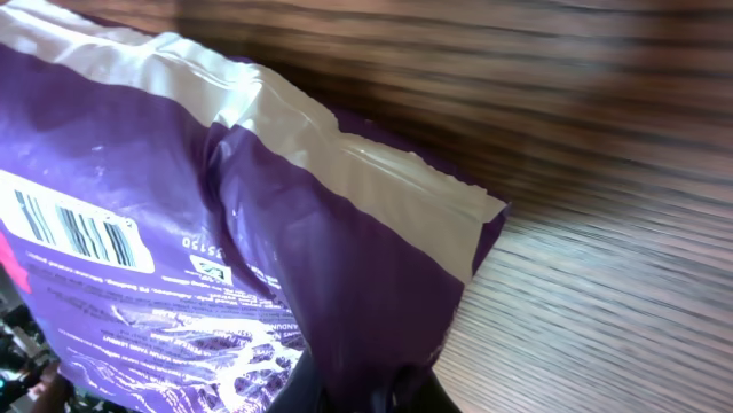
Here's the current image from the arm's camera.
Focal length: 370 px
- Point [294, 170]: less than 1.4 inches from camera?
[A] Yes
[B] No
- B
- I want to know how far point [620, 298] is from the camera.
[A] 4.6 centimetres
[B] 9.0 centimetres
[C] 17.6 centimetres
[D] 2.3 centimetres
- B
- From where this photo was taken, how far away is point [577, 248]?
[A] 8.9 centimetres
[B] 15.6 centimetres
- A
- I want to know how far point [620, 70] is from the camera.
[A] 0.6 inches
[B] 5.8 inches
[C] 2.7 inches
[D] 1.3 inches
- C
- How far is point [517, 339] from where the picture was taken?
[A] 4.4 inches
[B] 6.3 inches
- A
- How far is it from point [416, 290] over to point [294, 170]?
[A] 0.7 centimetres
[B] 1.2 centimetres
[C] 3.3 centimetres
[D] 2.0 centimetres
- C
